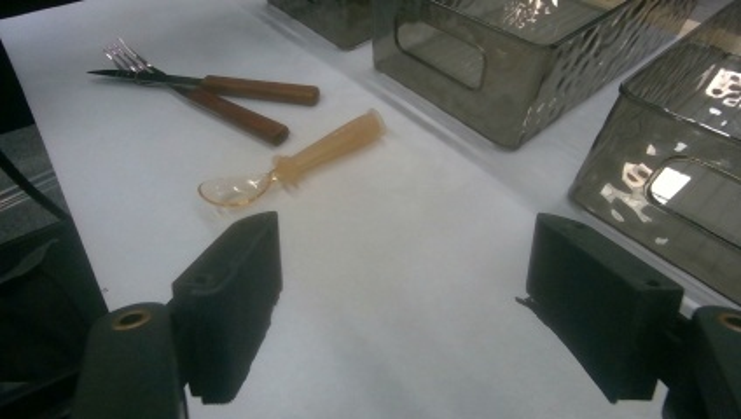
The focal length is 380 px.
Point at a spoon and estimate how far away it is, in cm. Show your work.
Pixel: (235, 191)
Opposite edges: (208, 201), (383, 126)
Apparent size = √((383 − 208)² + (201 − 126)²) = 190 px
Physical size ≈ 12.7 cm
Depth = focal length × physical size / apparent size = 380 × 12.7 / 190 = 25.4 cm
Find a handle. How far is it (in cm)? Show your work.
Pixel: (364, 130)
Opposite edges: (274, 175), (382, 122)
Apparent size = √((382 − 274)² + (175 − 122)²) = 120 px
Physical size ≈ 8.3 cm
Depth = focal length × physical size / apparent size = 380 × 8.3 / 120 = 26.3 cm
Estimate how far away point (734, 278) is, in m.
0.18
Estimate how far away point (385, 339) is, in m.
0.18
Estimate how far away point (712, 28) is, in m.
0.23
